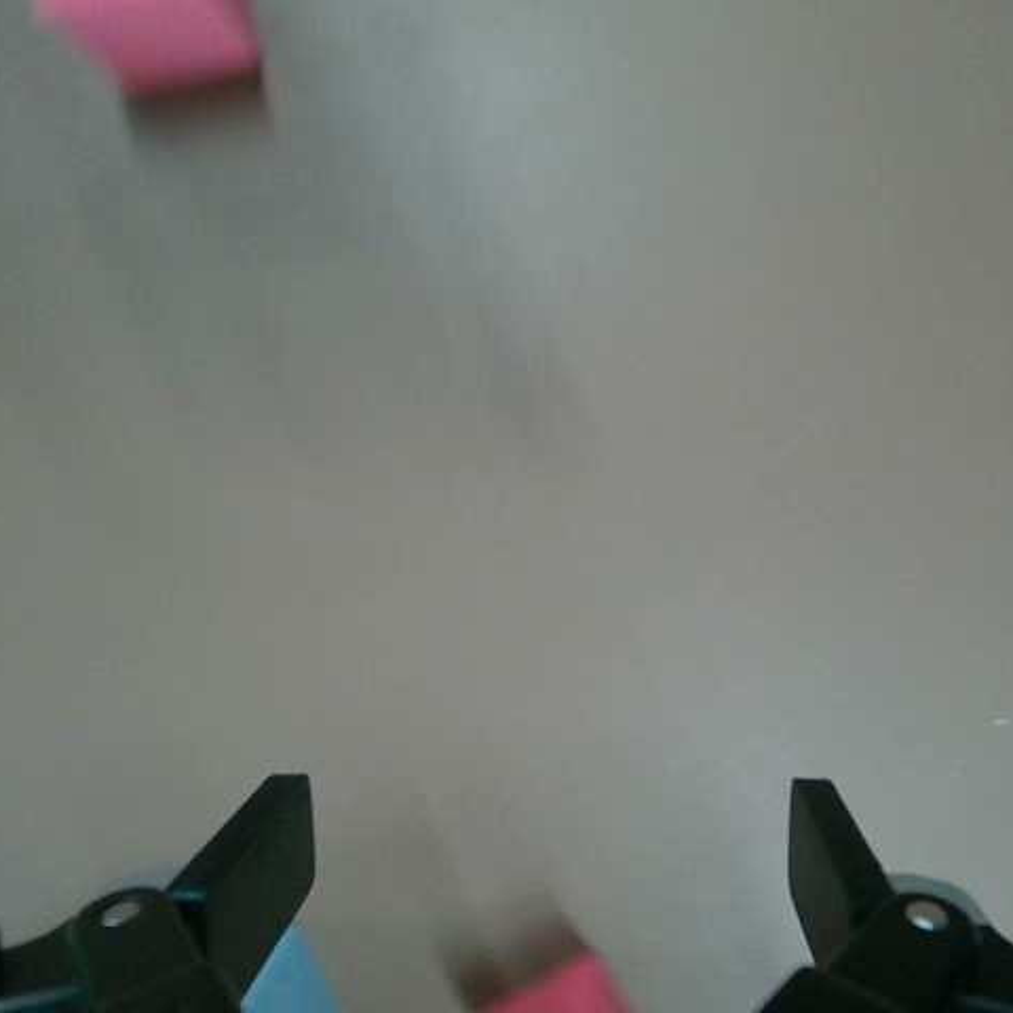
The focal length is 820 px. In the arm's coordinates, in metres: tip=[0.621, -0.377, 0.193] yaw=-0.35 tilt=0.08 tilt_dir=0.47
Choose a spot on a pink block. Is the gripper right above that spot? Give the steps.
Pink block: at (157, 43)
Where the gripper would land: (555, 642)
Gap right in the image ≈ -0.154 m
Gap up in the image ≈ 0.249 m
Image right, in the arm's axes = (cos(yaw), sin(yaw)) = (cos(-0.35), sin(-0.35)) = (0.939, -0.343)
Image up, in the arm's axes = (-sin(yaw), cos(yaw)) = (0.343, 0.939)
Move = gap right × image right + gap up × image up = -0.154 × (0.939, -0.343) + 0.249 × (0.343, 0.939) = (-0.059, 0.287) m
Target = tip + move = (0.621, -0.377) + (-0.059, 0.287) = (0.562, -0.090) m
Distance to move = √((-0.059)² + 0.287²) = 0.293 m
Lined up (within 0.02 m)? 0.293 ≥ 0.02, so no
